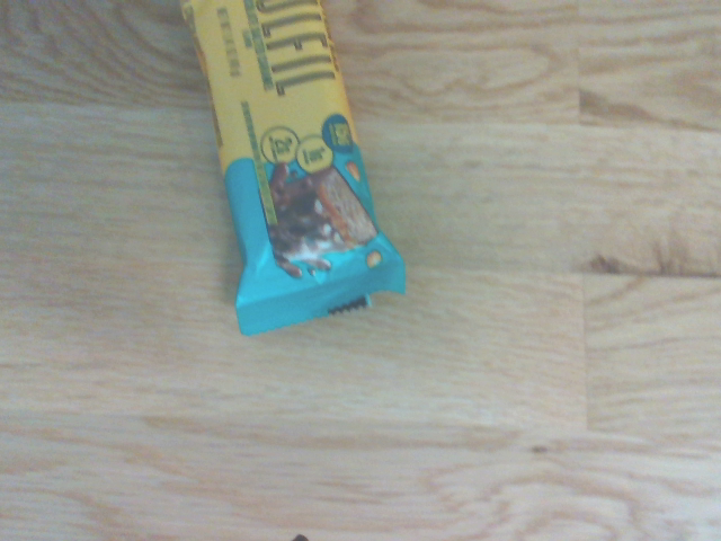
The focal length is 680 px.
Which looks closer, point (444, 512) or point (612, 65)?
point (444, 512)

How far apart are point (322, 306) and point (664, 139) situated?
0.137m

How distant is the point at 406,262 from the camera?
239 millimetres

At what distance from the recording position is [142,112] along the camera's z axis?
0.794 ft

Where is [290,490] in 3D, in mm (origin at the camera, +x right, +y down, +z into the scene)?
(-24, 75, 228)

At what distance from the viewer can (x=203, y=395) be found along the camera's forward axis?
0.230 metres

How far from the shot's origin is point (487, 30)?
0.250 m

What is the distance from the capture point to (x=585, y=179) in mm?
244

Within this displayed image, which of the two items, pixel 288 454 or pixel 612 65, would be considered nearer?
pixel 288 454

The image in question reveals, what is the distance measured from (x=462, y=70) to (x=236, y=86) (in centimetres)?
8.2

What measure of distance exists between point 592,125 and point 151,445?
18.9 centimetres

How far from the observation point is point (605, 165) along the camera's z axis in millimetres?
245

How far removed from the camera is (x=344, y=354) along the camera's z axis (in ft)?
0.767

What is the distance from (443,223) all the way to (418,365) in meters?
0.050

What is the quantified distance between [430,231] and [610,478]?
10.3cm

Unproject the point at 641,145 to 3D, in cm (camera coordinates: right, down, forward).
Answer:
(10.0, -4.2, 24.6)

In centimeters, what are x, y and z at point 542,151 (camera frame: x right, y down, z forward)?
(6.4, -4.0, 24.5)

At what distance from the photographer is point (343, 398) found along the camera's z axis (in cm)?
23.2

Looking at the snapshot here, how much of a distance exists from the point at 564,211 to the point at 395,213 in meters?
0.060

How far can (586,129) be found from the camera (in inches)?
9.70
